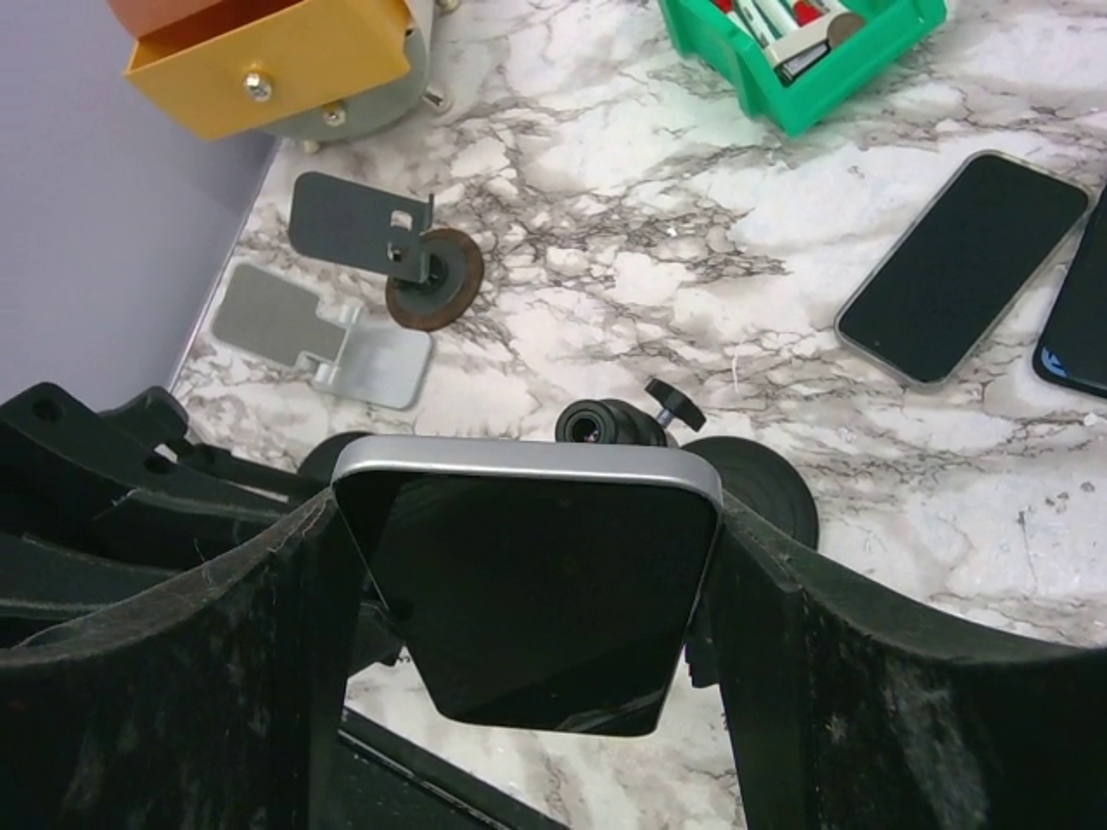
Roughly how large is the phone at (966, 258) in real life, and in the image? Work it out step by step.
Physical size: about 14.7 cm
Edge pixels: (880, 362), (1038, 172)
Size in pixels = sqrt((1038 - 880)^2 + (362 - 172)^2) = 247 px
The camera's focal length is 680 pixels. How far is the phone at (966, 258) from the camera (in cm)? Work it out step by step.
Distance from the camera = focal length * physical size / size in pixels = 680 * 14.7 / 247 = 40.5 cm
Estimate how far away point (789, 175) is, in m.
0.471
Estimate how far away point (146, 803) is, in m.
0.070
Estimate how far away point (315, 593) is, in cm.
11.4
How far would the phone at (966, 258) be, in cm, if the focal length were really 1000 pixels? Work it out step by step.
Distance from the camera = focal length * physical size / size in pixels = 1000 * 14.7 / 247 = 59.5 cm
